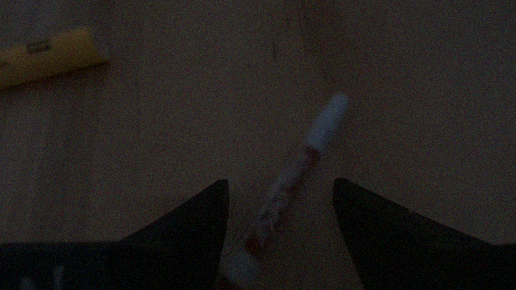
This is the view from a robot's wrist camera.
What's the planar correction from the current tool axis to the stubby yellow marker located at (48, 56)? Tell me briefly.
Go 0.12 m left and 0.05 m up.
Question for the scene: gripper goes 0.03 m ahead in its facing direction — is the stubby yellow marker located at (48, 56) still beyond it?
yep
